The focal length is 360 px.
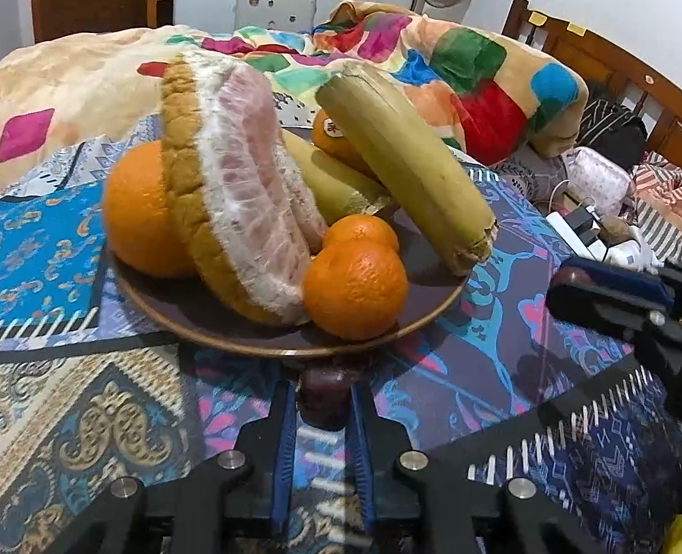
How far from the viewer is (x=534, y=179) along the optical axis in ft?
2.049

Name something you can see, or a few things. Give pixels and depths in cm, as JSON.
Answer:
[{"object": "patterned cloth", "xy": [34, 392], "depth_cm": 10.4}, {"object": "small dark red-brown fruit", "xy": [324, 398], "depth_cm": 12.0}, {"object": "thick yellow-green banana", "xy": [405, 161], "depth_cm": 14.6}, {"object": "brown plate", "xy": [220, 329], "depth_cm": 12.6}, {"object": "peeled pomelo", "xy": [237, 190], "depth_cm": 10.8}]

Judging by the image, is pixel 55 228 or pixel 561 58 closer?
pixel 55 228

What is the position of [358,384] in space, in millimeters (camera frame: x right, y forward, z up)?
(6, 119, -37)

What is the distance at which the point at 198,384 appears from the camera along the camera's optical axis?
12.5 cm

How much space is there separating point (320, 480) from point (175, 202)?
0.106 meters

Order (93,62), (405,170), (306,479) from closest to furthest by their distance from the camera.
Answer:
(306,479), (405,170), (93,62)

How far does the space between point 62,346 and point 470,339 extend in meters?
0.194

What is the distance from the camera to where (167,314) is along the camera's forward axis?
123mm

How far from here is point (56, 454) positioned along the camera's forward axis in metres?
0.091

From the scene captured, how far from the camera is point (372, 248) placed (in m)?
0.122

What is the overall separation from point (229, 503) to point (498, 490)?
0.204 feet

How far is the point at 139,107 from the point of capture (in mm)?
366

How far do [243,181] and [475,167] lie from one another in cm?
23.8

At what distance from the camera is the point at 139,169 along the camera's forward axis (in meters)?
0.118

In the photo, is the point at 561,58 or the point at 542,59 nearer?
the point at 542,59

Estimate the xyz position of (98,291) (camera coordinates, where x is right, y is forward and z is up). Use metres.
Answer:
(-0.119, 0.146, -0.005)

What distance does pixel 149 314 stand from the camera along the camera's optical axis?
0.119 m
